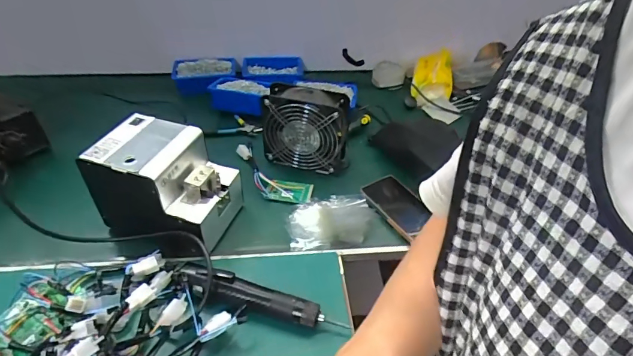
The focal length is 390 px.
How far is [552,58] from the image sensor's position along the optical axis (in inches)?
8.74

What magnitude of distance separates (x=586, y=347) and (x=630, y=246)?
4.8cm

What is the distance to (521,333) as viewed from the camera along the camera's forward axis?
0.20 metres

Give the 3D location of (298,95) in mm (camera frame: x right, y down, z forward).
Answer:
(-31, -138, 651)

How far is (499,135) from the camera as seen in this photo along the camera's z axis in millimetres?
236

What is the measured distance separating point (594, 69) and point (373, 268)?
0.46 meters

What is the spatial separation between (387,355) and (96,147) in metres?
0.49

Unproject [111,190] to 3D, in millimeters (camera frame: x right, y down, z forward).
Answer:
(-294, 18, 559)

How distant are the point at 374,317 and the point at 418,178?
1.558ft

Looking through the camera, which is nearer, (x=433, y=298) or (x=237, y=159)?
(x=433, y=298)

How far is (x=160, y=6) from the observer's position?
34.87 inches

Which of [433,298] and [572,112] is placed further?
[433,298]

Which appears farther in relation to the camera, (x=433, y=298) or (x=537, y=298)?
(x=433, y=298)

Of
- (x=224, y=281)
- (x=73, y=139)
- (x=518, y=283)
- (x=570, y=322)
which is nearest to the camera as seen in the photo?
(x=570, y=322)

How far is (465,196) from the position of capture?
0.844 ft

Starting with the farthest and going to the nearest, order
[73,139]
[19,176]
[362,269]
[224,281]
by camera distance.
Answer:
1. [73,139]
2. [19,176]
3. [362,269]
4. [224,281]

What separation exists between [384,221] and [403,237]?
0.04 meters

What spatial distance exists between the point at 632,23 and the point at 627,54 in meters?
0.02

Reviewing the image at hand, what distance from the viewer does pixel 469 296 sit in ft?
0.83

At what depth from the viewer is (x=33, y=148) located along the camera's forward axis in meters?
0.74

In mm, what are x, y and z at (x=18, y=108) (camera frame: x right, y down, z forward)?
(-578, -135, 756)

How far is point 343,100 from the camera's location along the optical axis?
675 mm

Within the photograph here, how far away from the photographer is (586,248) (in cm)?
17.9
